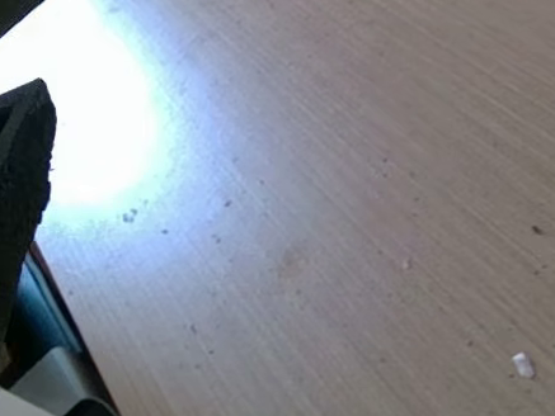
Question: i need the depth for the surface at column 104, row 110
Answer: approx. 60.8 centimetres

Question: What depth would a depth sensor at the camera report for the surface at column 385, row 351?
Answer: approx. 39.7 centimetres

Question: Please give distance of the surface at column 306, row 131 from the surface at column 240, row 26.
Answer: approx. 11.9 centimetres

